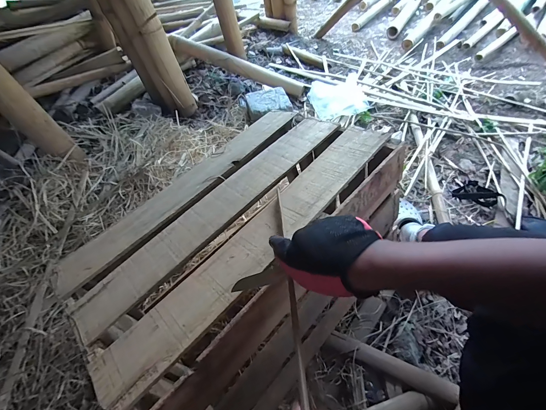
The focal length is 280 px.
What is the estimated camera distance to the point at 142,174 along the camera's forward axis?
100.1 cm

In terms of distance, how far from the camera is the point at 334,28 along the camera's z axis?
1884mm

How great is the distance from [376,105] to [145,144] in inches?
40.60

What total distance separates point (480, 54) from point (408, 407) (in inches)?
65.76

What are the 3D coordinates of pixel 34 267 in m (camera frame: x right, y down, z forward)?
(-0.686, 0.178, 0.839)

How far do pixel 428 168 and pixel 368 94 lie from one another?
0.534m

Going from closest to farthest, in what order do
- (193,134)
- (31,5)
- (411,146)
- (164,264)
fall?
(164,264) → (411,146) → (193,134) → (31,5)

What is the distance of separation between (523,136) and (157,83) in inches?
61.02

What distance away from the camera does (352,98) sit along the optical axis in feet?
4.200

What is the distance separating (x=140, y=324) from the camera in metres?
0.390

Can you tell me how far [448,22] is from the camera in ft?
5.458

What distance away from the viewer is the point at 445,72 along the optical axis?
4.418 ft

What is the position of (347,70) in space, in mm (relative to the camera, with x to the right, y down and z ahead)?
(408, -734, 1479)

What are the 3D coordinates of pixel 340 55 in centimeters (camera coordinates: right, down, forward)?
(39.9, -87.8, 160.1)

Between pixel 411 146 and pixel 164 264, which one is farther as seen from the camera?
pixel 411 146

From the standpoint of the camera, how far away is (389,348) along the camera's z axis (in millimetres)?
679

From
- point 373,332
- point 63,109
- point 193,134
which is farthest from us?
point 63,109

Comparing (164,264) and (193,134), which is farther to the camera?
(193,134)

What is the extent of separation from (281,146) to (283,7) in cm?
156.0

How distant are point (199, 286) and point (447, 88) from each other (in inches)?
56.82

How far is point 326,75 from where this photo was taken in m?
1.441

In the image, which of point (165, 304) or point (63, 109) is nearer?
point (165, 304)

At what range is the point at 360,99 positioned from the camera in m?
1.259
